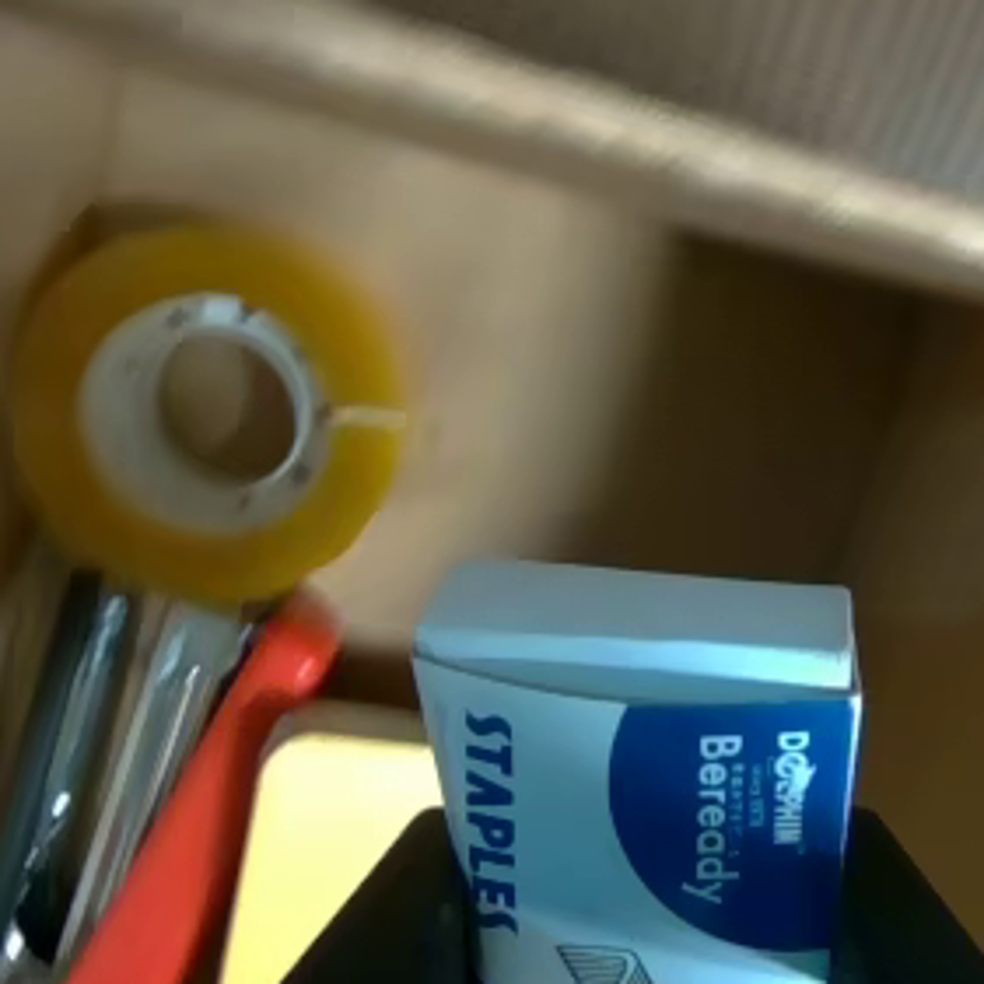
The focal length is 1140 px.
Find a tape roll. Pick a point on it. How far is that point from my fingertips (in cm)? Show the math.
Where the fingertips would meet: pixel (626, 873), depth ≈ 9.5 cm
Tape roll: pixel (215, 537), depth ≈ 17.0 cm
Forward = object depth - fingertip depth = 17.0 - 9.5 = 7.5 cm
Right of the fingertips ≈ -6.2 cm
Down from the fingertips ≈ -2.4 cm
Distance = √(forward² + right² + down²) = √(7.5² + (-6.2)² + (-2.4)²) = 10.0 cm
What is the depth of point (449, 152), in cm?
17.3
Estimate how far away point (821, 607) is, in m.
0.077
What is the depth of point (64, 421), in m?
0.163
